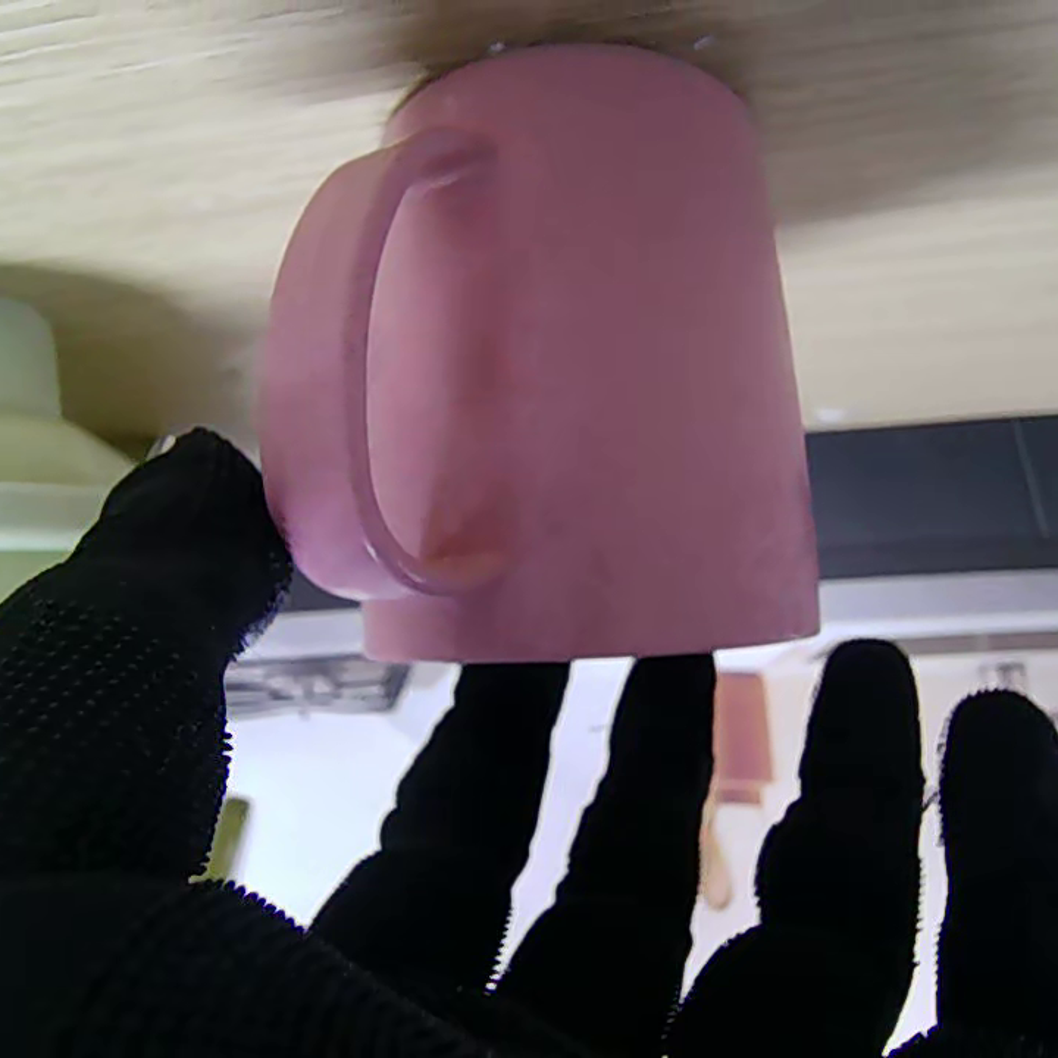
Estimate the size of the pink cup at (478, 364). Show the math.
Real size: about 7.2 cm
Edge pixels: (265, 387), (787, 331)
Size in pixels = sqrt((787 - 265)^2 + (387 - 331)^2) = 525 px
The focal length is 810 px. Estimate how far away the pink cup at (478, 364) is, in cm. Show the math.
Depth = focal length * real size / size in pixels = 810 * 7.2 / 525 = 11.1 cm
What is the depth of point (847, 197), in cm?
17.5
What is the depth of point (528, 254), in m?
0.102
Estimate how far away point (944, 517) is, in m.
0.487
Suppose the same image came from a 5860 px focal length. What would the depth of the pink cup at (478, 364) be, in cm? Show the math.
Depth = focal length * real size / size in pixels = 5860 * 7.2 / 525 = 80.4 cm
